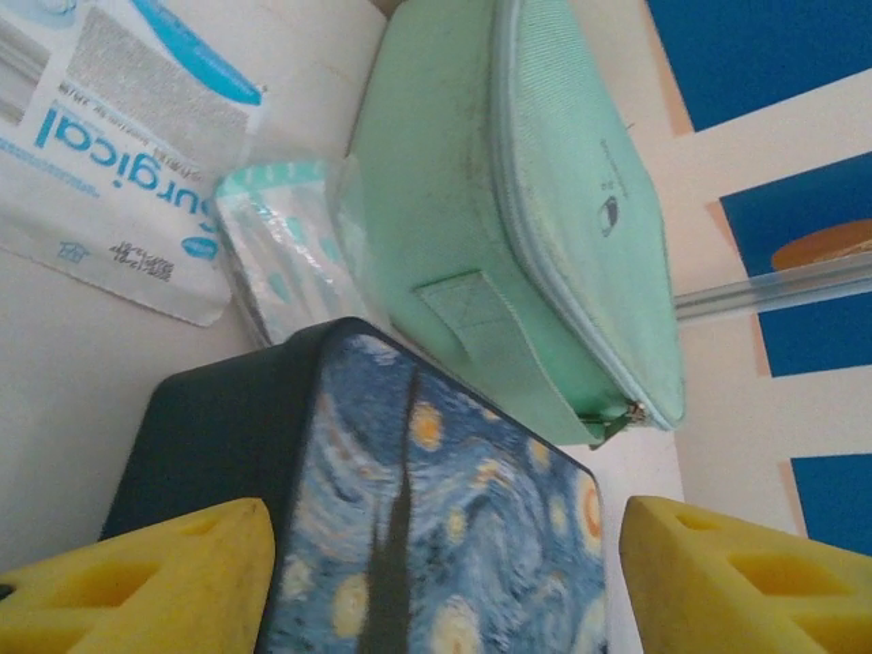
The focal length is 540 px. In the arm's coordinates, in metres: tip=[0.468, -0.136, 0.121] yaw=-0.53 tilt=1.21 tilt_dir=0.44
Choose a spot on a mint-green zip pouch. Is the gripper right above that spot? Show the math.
Mint-green zip pouch: at (545, 233)
Spot straight below the gripper: (332, 532)
Error right in the picture ≈ 0.077 m
Error up in the picture ≈ 0.108 m
Picture right, in the arm's axes = (cos(yaw), sin(yaw)) = (cos(-0.53), sin(-0.53)) = (0.863, -0.506)
Picture up, in the arm's axes = (-sin(yaw), cos(yaw)) = (0.506, 0.863)
Move = error right * picture right + error up * picture up = 0.077 * (0.863, -0.506) + 0.108 * (0.506, 0.863) = (0.121, 0.054) m
Goal = tip + move = (0.468, -0.136) + (0.121, 0.054) = (0.589, -0.082) m
Distance to move = sqrt(0.121^2 + 0.054^2) = 0.133 m
Lined up (within 0.02 m)? 0.133 >= 0.02, so no
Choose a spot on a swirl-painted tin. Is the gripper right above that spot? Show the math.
Swirl-painted tin: at (436, 450)
Spot straight below the gripper: (332, 532)
Error right in the picture ≈ 0.034 m
Error up in the picture ≈ 0.022 m
Picture right, in the arm's axes = (cos(yaw), sin(yaw)) = (cos(-0.53), sin(-0.53)) = (0.863, -0.506)
Picture up, in the arm's axes = (-sin(yaw), cos(yaw)) = (0.506, 0.863)
Move = error right * picture right + error up * picture up = 0.034 * (0.863, -0.506) + 0.022 * (0.506, 0.863) = (0.040, 0.002) m
Goal = tip + move = (0.468, -0.136) + (0.040, 0.002) = (0.508, -0.134) m
Distance to move = sqrt(0.040^2 + 0.002^2) = 0.040 m
Lined up (within 0.02 m)? 0.040 >= 0.02, so no
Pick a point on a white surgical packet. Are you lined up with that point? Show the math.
White surgical packet: at (123, 150)
Spot straight below the gripper: (332, 532)
Error right in the picture ≈ -0.035 m
Error up in the picture ≈ 0.108 m
Picture right, in the arm's axes = (cos(yaw), sin(yaw)) = (cos(-0.53), sin(-0.53)) = (0.863, -0.506)
Picture up, in the arm's axes = (-sin(yaw), cos(yaw)) = (0.506, 0.863)
Move = error right * picture right + error up * picture up = -0.035 * (0.863, -0.506) + 0.108 * (0.506, 0.863) = (0.024, 0.111) m
Goal = tip + move = (0.468, -0.136) + (0.024, 0.111) = (0.492, -0.025) m
Distance to move = sqrt(0.024^2 + 0.111^2) = 0.114 m
Lined up (within 0.02 m)? 0.114 >= 0.02, so no
